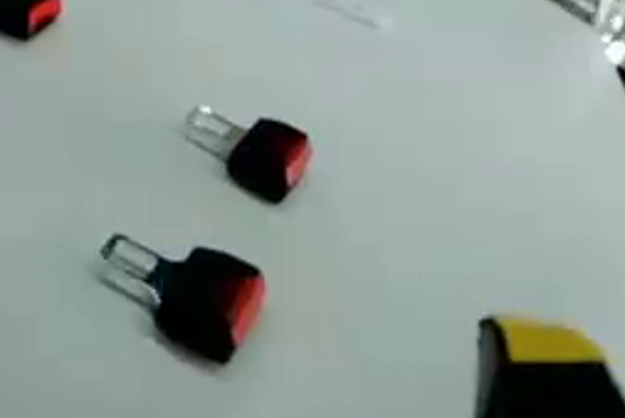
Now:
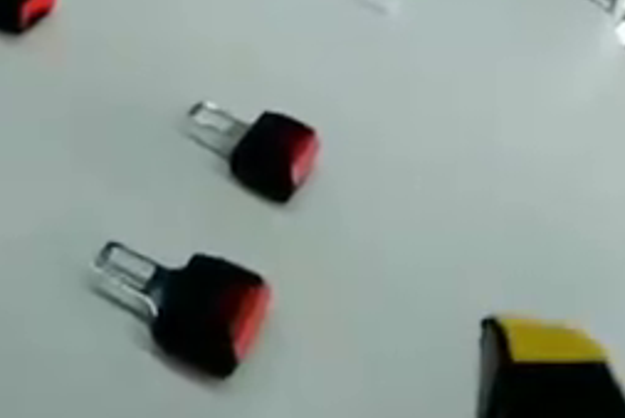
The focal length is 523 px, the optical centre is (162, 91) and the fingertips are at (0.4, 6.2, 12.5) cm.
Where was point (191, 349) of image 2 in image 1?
[194, 338]
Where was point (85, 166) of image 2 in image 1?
[89, 166]
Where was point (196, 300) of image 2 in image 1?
[196, 291]
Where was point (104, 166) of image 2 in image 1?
[108, 166]
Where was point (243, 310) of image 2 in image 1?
[239, 301]
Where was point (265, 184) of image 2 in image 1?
[260, 185]
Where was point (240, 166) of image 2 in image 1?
[237, 168]
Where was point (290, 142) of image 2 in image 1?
[284, 146]
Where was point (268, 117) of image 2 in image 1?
[263, 123]
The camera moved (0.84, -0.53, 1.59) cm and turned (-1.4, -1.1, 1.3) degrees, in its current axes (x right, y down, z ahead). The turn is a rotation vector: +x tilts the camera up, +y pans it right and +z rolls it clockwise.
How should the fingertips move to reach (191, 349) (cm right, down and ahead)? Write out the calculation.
Same point in image 1: (194, 338)
Lens distortion: too large to triangulate
Estimated depth ≈ 22.5 cm
Right of the camera ≈ 1.4 cm
Down from the camera ≈ 12.2 cm
From the fingertips = (right, down, depth) - fingertips = (1.4, 12.2, 22.5) - (0.4, 6.2, 12.5) = (1.0, 6.0, 10.0) cm
Would closing now pinch that exact spot? no
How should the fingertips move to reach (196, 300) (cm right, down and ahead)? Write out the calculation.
Same point in image 1: (196, 291)
Lens distortion: small
With the camera's turn undone = (196, 291) rotated by (1.4, 1.1, -1.3) degrees = (210, 276)
Disparity in y = 276 - 300 = -24 px
Pixels from centre = 276 - 91 = 185 px
Depth = (focal length · move down - pixels from centre · move ahead) / disparity = (523 · (-0.53) - 185 · 1.59) / (-24) = (-277.19 - 294.15) / (-24) = -571.34 / (-24) = 23.8 cm
Right of the camera ≈ 1.6 cm
Down from the camera ≈ 10.1 cm
From the fingertips = (right, down, depth) - fingertips = (1.6, 10.1, 23.8) - (0.4, 6.2, 12.5) = (1.2, 3.9, 11.3) cm
Would closing now pinch that exact spot? no
